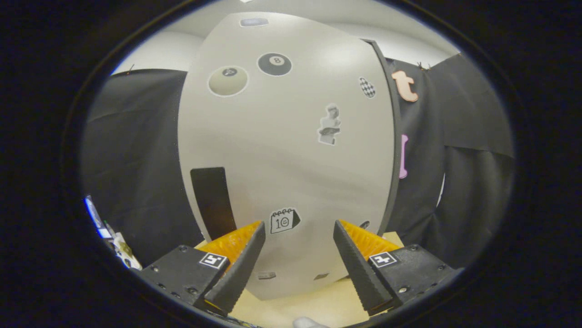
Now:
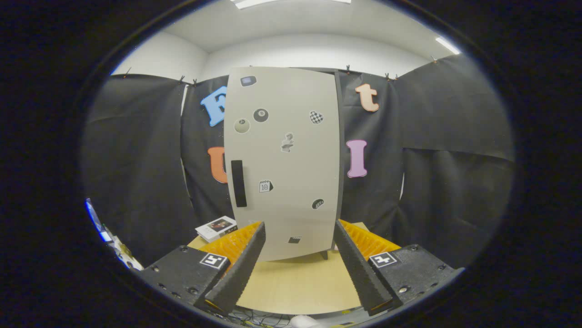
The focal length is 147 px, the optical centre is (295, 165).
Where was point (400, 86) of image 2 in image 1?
[435, 77]
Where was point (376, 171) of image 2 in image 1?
[415, 172]
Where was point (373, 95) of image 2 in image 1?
[410, 84]
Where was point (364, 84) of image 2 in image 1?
[399, 71]
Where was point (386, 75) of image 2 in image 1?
[419, 64]
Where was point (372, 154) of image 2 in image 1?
[413, 152]
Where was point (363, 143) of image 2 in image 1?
[404, 137]
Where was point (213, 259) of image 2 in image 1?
on the gripper
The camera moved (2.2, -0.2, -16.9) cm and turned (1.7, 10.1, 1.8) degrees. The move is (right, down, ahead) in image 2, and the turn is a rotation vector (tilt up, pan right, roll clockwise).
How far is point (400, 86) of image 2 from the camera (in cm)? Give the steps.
Same point in image 1: (435, 77)
Lens distortion: too large to triangulate
Estimated depth ≈ 71.0 cm
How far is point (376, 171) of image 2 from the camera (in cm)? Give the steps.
Same point in image 1: (415, 172)
Lens distortion: too large to triangulate
Estimated depth ≈ 89.8 cm
